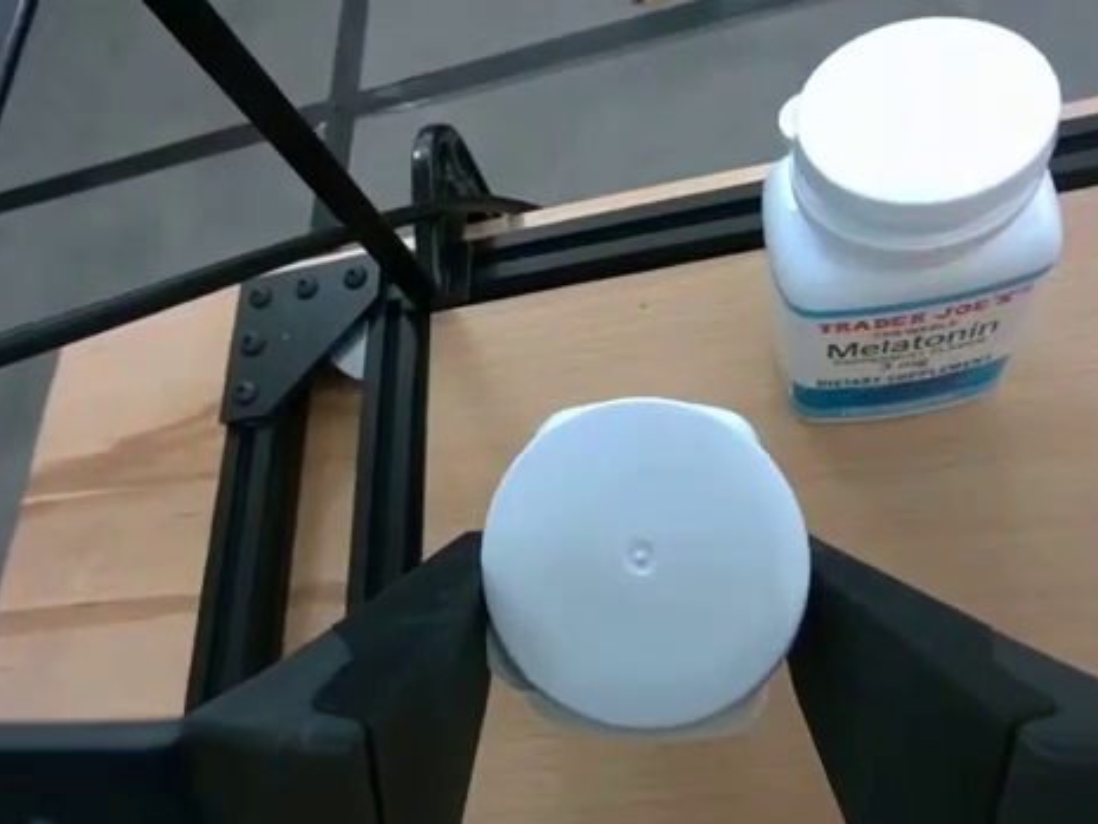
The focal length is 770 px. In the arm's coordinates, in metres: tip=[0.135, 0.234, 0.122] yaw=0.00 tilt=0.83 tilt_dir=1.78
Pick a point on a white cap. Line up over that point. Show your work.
White cap: pixel (648, 556)
Where the gripper would land: (639, 565)
Gap right in the image ≈ 0.003 m
Gap up in the image ≈ -0.005 m
Image right, in the arm's axes = (cos(yaw), sin(yaw)) = (cos(0.00), sin(0.00)) = (1.000, 0.000)
Image up, in the arm's axes = (-sin(yaw), cos(yaw)) = (0.000, 1.000)
Move = gap right * image right + gap up * image up = 0.003 * (1.000, 0.000) + (-0.005) * (0.000, 1.000) = (0.003, -0.005) m
Target = tip + move = (0.135, 0.234) + (0.003, -0.005) = (0.138, 0.229) m
Length of the move = sqrt(0.003^2 + (-0.005)^2) = 0.006 m
Lined up to begin with (within 0.02 m)? 0.006 < 0.02, so yes
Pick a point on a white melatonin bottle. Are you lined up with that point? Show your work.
White melatonin bottle: pixel (912, 225)
Where the gripper would land: (639, 565)
Gap right in the image ≈ 0.045 m
Gap up in the image ≈ 0.051 m
Image right, in the arm's axes = (cos(yaw), sin(yaw)) = (cos(0.00), sin(0.00)) = (1.000, 0.000)
Image up, in the arm's axes = (-sin(yaw), cos(yaw)) = (0.000, 1.000)
Move = gap right * image right + gap up * image up = 0.045 * (1.000, 0.000) + 0.051 * (0.000, 1.000) = (0.045, 0.051) m
Target = tip + move = (0.135, 0.234) + (0.045, 0.051) = (0.180, 0.285) m
Length of the move = sqrt(0.045^2 + 0.051^2) = 0.068 m
Lined up (within 0.02 m)? 0.068 >= 0.02, so no
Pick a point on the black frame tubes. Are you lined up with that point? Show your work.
Black frame tubes: pixel (317, 164)
Where the gripper would land: (639, 565)
Gap right in the image ≈ -0.074 m
Gap up in the image ≈ 0.105 m
Image right, in the arm's axes = (cos(yaw), sin(yaw)) = (cos(0.00), sin(0.00)) = (1.000, 0.000)
Image up, in the arm's axes = (-sin(yaw), cos(yaw)) = (0.000, 1.000)
Move = gap right * image right + gap up * image up = -0.074 * (1.000, 0.000) + 0.105 * (0.000, 1.000) = (-0.074, 0.105) m
Target = tip + move = (0.135, 0.234) + (-0.074, 0.105) = (0.061, 0.339) m
Length of the move = sqrt((-0.074)^2 + 0.105^2) = 0.128 m
Lined up (within 0.02 m)? 0.128 >= 0.02, so no
